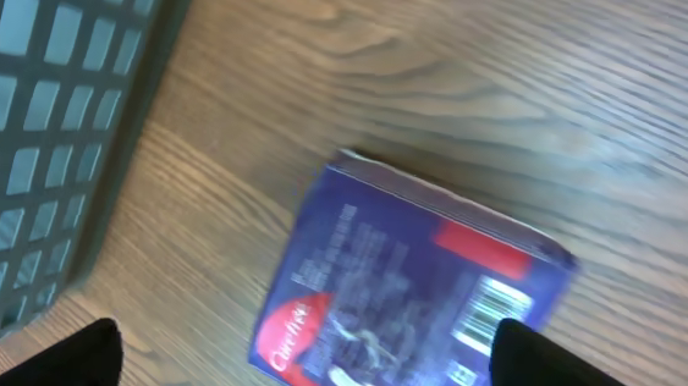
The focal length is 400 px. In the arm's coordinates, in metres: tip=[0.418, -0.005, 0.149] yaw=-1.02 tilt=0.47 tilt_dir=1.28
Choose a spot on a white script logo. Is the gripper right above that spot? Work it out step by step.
White script logo: pixel (291, 335)
Where the gripper would land: (362, 251)
Offset right in the picture ~ -0.037 m
Offset up in the picture ~ -0.048 m
Picture right, in the arm's axes = (cos(yaw), sin(yaw)) = (cos(-1.02), sin(-1.02)) = (0.523, -0.852)
Picture up, in the arm's axes = (-sin(yaw), cos(yaw)) = (0.852, 0.523)
Move = offset right * picture right + offset up * picture up = -0.037 * (0.523, -0.852) + (-0.048) * (0.852, 0.523) = (-0.060, 0.006) m
Goal = tip + move = (0.418, -0.005) + (-0.060, 0.006) = (0.358, 0.001) m
Distance to move = sqrt((-0.060)**2 + 0.006**2) = 0.060 m
Lined up (within 0.02 m)? 0.060 >= 0.02, so no
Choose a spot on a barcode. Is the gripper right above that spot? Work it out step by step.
Barcode: pixel (493, 310)
Where the gripper would land: (362, 251)
Offset right in the picture ~ 0.058 m
Offset up in the picture ~ -0.020 m
Picture right, in the arm's axes = (cos(yaw), sin(yaw)) = (cos(-1.02), sin(-1.02)) = (0.523, -0.852)
Picture up, in the arm's axes = (-sin(yaw), cos(yaw)) = (0.852, 0.523)
Move = offset right * picture right + offset up * picture up = 0.058 * (0.523, -0.852) + (-0.020) * (0.852, 0.523) = (0.013, -0.060) m
Goal = tip + move = (0.418, -0.005) + (0.013, -0.060) = (0.431, -0.065) m
Distance to move = sqrt(0.013**2 + (-0.060)**2) = 0.061 m
Lined up (within 0.02 m)? 0.061 >= 0.02, so no
